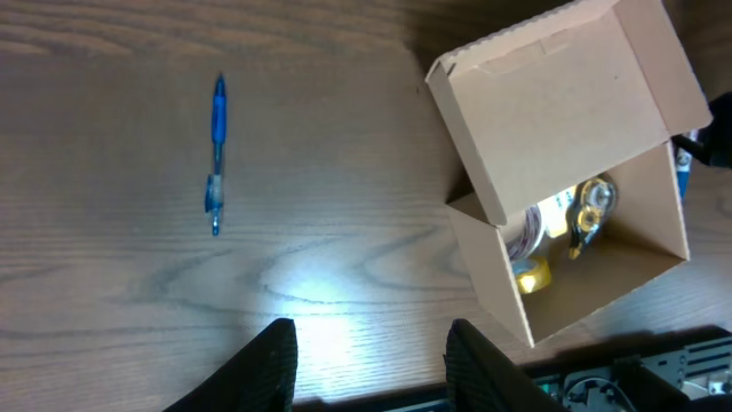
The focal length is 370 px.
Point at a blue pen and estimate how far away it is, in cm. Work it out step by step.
Position in the image: (214, 189)
Opposite edges: (212, 225), (220, 75)
Apparent size = √((220 − 212)² + (225 − 75)²) = 150 px
Physical size ≈ 13.8 cm
Distance = focal length × physical size ÷ apparent size = 370 × 13.8 ÷ 150 = 34.0 cm
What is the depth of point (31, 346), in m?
0.338
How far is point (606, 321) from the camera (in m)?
0.498
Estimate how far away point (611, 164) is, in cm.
32.8
